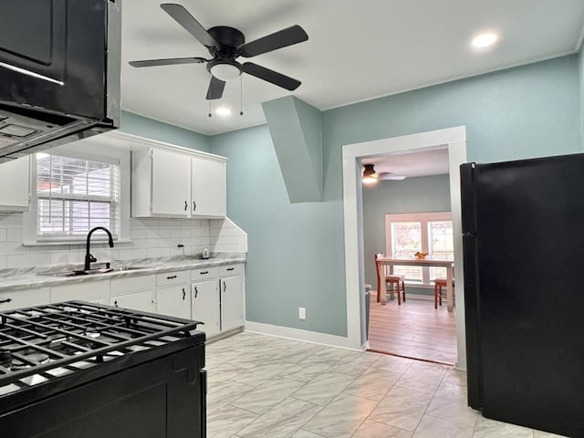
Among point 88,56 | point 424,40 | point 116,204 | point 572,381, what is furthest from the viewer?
point 116,204

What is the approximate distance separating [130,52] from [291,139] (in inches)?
66.5

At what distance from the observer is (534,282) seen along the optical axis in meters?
2.29

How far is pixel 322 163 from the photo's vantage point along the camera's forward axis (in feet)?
13.3

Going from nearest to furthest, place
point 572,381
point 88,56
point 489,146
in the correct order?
point 88,56 → point 572,381 → point 489,146

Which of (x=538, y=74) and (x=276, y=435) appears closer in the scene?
(x=276, y=435)

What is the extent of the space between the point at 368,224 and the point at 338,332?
174 inches

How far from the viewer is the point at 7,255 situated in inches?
120

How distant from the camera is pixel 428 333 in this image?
4531 millimetres

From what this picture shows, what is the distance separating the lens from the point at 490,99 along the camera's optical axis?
3162mm

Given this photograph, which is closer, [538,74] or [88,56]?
[88,56]

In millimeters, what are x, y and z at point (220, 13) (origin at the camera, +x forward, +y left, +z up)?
(2281, 447, 1285)

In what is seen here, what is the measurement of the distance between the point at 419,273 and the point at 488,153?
4.72m

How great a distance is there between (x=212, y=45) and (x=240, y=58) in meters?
0.62

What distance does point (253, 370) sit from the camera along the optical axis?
3303mm

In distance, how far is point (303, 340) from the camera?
4129 millimetres

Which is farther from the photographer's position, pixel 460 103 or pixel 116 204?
pixel 116 204

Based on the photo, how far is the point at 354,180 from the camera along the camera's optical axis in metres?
3.87

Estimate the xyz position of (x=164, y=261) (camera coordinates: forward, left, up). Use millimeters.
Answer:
(4316, 1505, -502)

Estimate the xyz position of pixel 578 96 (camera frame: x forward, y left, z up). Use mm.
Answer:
(2828, -2222, 950)

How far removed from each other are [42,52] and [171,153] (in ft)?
11.8

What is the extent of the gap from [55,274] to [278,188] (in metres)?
2.42

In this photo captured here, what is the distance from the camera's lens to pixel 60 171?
11.4ft
